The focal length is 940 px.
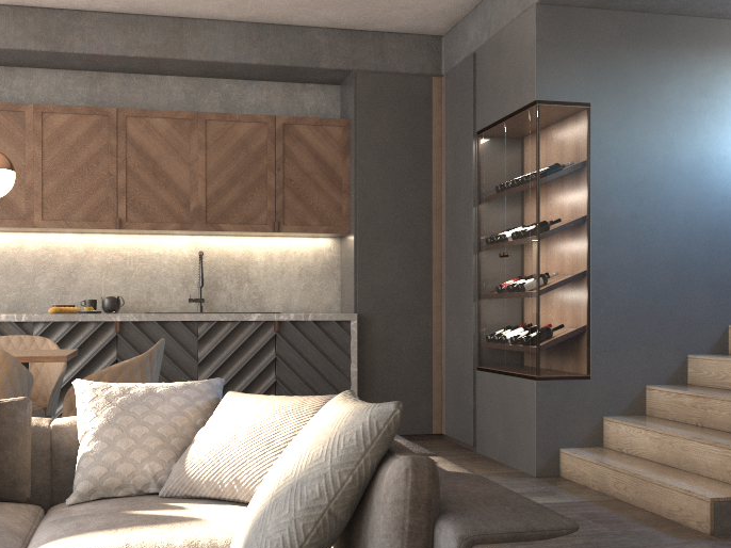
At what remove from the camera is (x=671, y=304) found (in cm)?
567

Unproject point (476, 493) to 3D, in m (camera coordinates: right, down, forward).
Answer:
(0.24, 0.46, 1.98)

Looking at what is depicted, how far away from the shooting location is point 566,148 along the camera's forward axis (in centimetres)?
555

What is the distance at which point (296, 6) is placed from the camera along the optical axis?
6.55m

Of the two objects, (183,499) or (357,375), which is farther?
(357,375)

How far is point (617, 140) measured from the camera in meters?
5.63

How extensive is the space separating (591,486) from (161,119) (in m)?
3.95

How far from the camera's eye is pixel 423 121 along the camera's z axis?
281 inches

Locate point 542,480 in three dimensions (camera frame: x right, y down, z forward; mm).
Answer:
(1017, 1182, 5339)

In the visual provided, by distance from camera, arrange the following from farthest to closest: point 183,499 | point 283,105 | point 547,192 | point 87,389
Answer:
point 283,105 → point 547,192 → point 87,389 → point 183,499

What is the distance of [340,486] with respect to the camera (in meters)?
1.87

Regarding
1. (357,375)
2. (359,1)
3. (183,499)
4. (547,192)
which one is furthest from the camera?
(357,375)

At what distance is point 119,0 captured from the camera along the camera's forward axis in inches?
253

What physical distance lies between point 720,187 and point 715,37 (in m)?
0.91

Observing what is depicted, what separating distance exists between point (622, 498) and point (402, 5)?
362cm

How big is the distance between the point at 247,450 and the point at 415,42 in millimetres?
4928

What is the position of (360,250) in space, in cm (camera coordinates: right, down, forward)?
(-3, -18, 698)

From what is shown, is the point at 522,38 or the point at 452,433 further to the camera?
the point at 452,433

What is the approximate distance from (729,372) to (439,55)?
129 inches

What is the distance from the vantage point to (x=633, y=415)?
5.58 metres

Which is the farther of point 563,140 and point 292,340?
point 292,340

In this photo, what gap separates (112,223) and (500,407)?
3.02 meters

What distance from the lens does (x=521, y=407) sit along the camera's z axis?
5.64 metres
